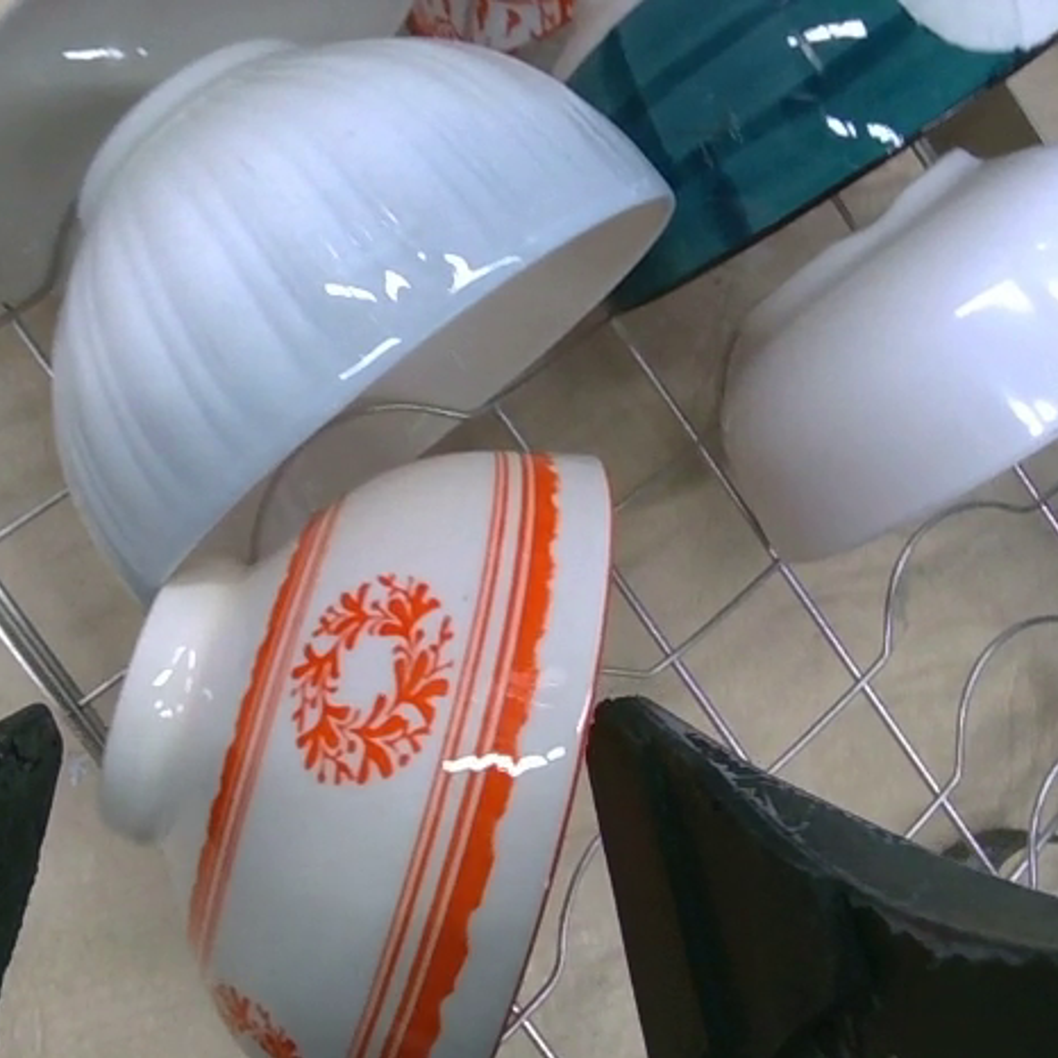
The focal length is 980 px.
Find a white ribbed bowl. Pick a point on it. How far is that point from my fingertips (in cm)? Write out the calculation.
Where the fingertips would meet: at (340, 719), depth ≈ 14.8 cm
White ribbed bowl: at (323, 253), depth ≈ 12.7 cm
Forward = object depth − fingertip depth = 12.7 − 14.8 = -2.1 cm
Right of the fingertips ≈ -0.1 cm
Down from the fingertips ≈ -6.4 cm
Straight-line distance = √(forward² + right² + down²) = √((-2.1)² + (-0.1)² + (-6.4)²) = 6.7 cm
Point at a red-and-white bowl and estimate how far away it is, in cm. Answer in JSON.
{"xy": [391, 752], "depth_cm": 11.5}
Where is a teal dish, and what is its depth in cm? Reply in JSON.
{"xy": [777, 103], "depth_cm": 16.9}
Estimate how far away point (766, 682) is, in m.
0.299
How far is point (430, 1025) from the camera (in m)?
0.114
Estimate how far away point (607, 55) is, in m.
0.187
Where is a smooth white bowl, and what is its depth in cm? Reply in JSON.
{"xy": [984, 318], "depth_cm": 17.6}
